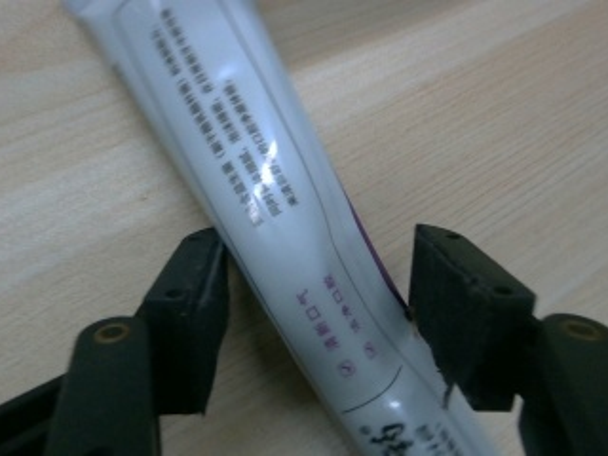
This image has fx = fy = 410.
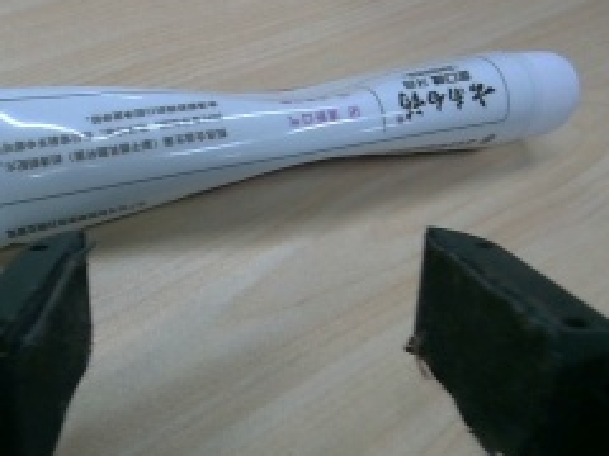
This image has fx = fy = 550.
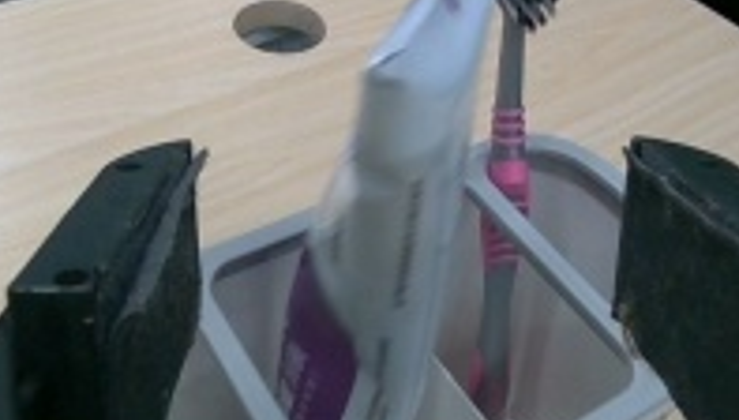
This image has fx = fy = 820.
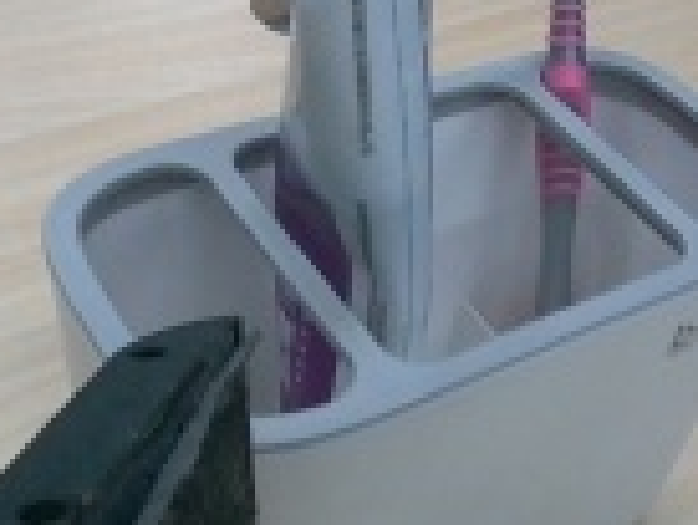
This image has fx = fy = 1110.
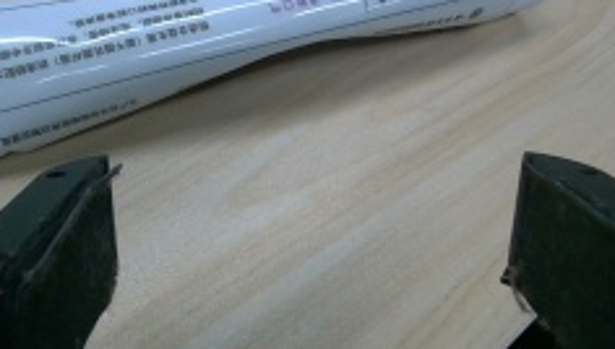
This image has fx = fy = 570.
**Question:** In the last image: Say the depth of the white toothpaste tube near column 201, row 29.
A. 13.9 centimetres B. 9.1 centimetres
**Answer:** A. 13.9 centimetres

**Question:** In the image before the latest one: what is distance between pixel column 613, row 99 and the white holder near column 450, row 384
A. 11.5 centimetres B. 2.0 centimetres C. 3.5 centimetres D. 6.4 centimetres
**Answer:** A. 11.5 centimetres

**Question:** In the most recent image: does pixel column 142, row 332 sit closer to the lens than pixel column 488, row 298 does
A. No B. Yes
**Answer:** B. Yes

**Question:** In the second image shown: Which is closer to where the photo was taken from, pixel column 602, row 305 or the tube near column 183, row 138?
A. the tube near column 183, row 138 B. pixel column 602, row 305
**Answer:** A. the tube near column 183, row 138

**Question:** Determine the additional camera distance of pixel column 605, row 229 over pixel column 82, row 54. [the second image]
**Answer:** 3.1 centimetres.

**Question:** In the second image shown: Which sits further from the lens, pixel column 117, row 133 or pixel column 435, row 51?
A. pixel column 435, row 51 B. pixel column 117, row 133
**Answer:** A. pixel column 435, row 51

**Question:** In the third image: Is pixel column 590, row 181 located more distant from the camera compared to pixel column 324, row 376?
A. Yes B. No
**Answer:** A. Yes

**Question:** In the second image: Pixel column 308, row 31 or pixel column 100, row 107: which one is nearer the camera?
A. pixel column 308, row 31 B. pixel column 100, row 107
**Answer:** B. pixel column 100, row 107

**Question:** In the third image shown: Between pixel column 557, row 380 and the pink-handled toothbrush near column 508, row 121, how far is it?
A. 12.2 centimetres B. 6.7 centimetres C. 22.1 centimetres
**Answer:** B. 6.7 centimetres

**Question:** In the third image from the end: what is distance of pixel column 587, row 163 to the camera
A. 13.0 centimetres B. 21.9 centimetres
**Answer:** B. 21.9 centimetres

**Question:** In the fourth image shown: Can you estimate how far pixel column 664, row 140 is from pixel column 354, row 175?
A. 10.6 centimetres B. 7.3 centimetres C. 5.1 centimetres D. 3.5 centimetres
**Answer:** A. 10.6 centimetres

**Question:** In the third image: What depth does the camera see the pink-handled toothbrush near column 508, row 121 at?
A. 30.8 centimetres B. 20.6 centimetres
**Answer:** B. 20.6 centimetres

